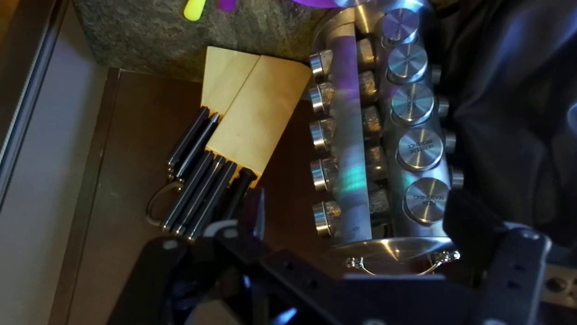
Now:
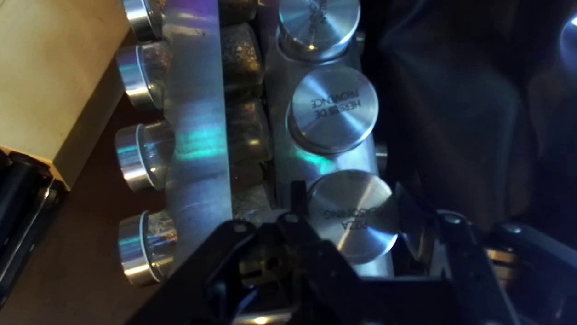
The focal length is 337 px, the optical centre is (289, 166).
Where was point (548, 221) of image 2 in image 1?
[569, 227]
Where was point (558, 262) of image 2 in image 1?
on the gripper
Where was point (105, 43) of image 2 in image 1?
[286, 111]
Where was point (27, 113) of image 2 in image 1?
[251, 148]
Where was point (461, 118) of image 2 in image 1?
[507, 160]
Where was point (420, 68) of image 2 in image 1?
[480, 130]
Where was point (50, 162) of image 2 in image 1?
[260, 174]
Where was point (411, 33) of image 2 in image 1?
[475, 109]
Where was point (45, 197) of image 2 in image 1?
[245, 196]
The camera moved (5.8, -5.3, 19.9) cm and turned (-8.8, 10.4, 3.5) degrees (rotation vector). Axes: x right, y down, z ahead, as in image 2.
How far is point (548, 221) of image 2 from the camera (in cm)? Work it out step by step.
Same point in image 1: (569, 227)
Lens distortion: small
With the camera's turn undone = (569, 227) rotated by (8.8, -10.4, -3.5) degrees = (477, 157)
Parallax in x = 477 - 548 = -71 px
Pixels from centre = 477 - 289 = 188 px
Depth = (focal length · move right - pixels from centre · move ahead) / parallax = (337 · 5.8 - 188 · 19.9) / (-71) = (1954.6 - 3741.2) / (-71) = -1786.6 / (-71) = 25.2 cm
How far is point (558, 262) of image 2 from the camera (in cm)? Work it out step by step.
Same point in image 1: it moves with the camera, so can't triangulate
Depth ≈ 10.0 cm
